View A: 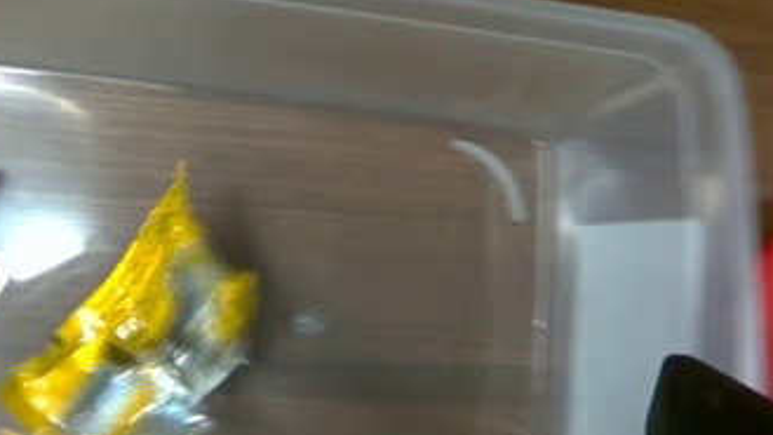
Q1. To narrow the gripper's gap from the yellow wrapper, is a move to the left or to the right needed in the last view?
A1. left

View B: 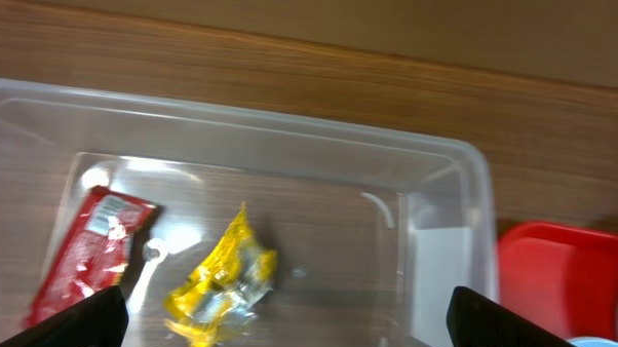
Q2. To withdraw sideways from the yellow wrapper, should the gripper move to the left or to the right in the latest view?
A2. right

